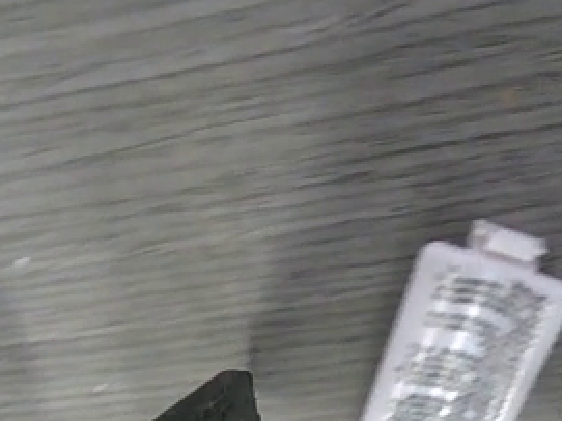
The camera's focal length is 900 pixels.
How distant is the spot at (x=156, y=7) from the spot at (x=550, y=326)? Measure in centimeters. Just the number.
7.5

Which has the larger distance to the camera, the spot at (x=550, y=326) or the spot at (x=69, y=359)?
spot at (x=69, y=359)

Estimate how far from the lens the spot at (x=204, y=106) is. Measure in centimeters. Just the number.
14.0

